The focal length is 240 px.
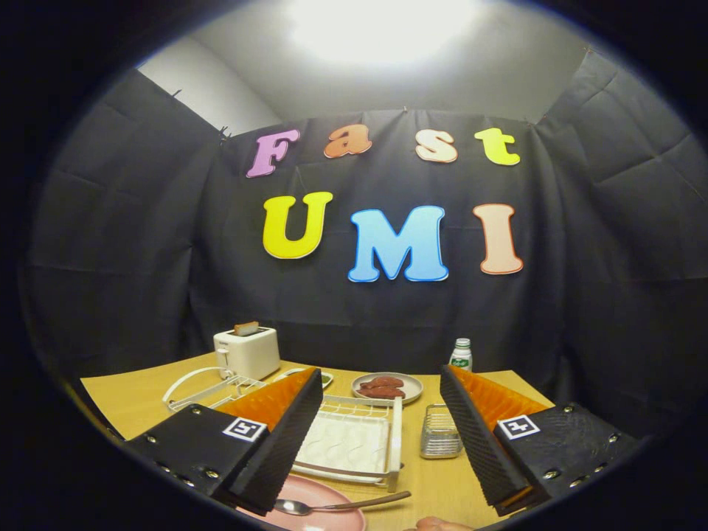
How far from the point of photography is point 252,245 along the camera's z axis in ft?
3.08

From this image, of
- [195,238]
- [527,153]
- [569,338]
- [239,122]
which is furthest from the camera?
[239,122]

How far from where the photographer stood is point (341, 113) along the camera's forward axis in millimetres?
1024

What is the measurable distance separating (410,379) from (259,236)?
32.31 inches

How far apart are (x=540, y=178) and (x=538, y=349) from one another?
2.685 feet

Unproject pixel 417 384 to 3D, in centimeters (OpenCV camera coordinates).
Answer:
(17.0, 38.5, 58.6)

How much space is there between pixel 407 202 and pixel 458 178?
249 mm

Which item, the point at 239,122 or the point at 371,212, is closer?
the point at 371,212

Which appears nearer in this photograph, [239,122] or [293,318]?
[293,318]

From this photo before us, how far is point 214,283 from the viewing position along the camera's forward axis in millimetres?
944

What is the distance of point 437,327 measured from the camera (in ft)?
2.48

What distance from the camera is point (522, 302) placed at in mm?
705

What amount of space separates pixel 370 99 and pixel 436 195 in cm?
104.1

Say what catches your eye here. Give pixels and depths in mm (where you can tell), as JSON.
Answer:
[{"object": "white dish rack", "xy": [357, 442], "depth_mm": 322}, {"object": "wooden table", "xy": [127, 402]}, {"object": "small white bottle", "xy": [462, 354], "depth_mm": 504}, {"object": "white toaster", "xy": [247, 350], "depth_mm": 573}, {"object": "metal spoon", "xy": [338, 507]}, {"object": "small wire basket", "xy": [440, 434]}]

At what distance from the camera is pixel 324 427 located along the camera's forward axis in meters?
0.38

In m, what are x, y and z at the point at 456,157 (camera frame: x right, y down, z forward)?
(0.416, -0.534, 0.861)

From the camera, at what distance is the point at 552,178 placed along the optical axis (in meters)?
0.71

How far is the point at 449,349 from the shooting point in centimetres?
73.3
